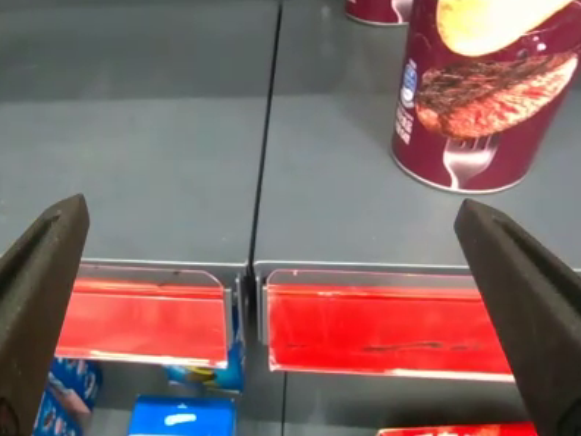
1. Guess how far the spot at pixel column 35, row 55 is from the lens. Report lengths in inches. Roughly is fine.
14 inches
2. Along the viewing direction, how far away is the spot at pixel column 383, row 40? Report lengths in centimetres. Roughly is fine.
34 centimetres
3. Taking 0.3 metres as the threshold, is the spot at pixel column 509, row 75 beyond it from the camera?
no
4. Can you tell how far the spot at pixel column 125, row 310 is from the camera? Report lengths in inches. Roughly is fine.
8 inches
